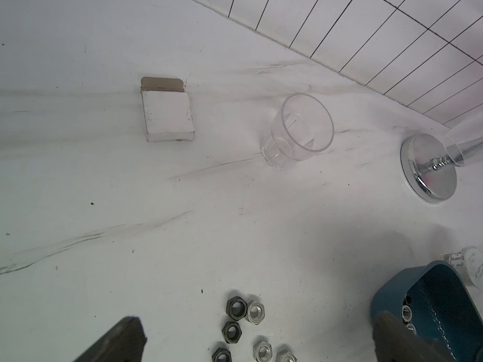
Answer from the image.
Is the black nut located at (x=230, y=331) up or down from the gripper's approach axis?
It's down in the gripper's frame.
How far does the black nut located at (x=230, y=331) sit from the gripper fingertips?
9.4 inches, roughly.
